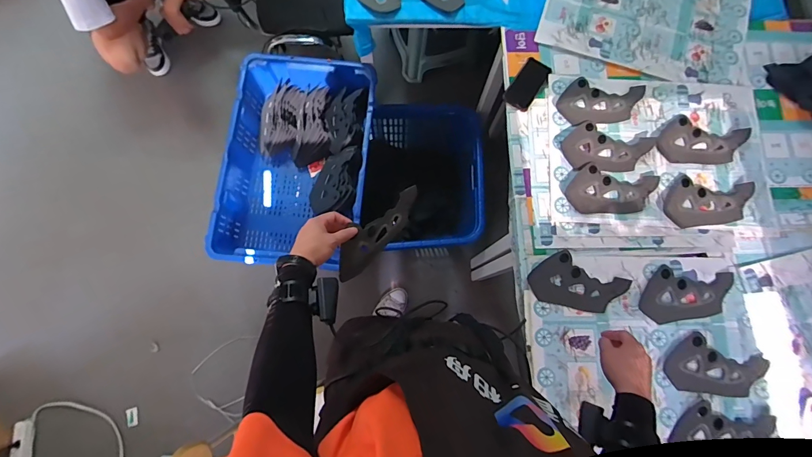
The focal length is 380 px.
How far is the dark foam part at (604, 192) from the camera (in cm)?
92.4
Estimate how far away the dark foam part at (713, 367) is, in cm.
87.2
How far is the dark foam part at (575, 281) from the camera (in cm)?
88.0
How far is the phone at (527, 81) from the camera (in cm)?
97.9
